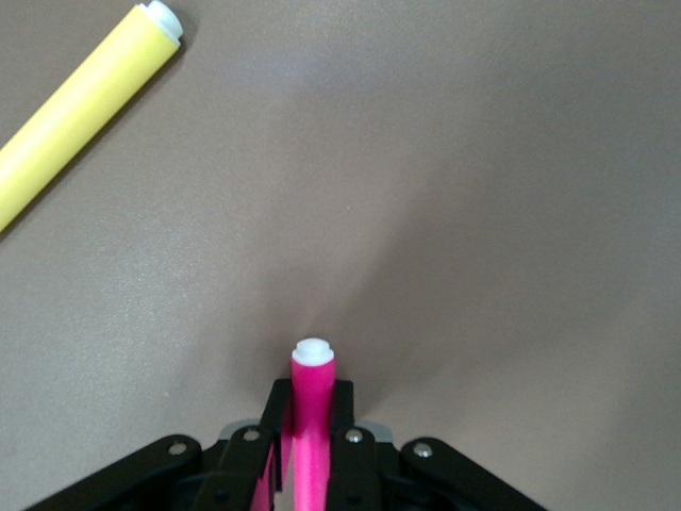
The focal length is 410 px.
<question>Give me the direct distance from the spot at (319, 129) to the magenta pen near (313, 425). I need it in m. Number only.</question>
<answer>0.104</answer>
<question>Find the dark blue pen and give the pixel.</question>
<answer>not found</answer>
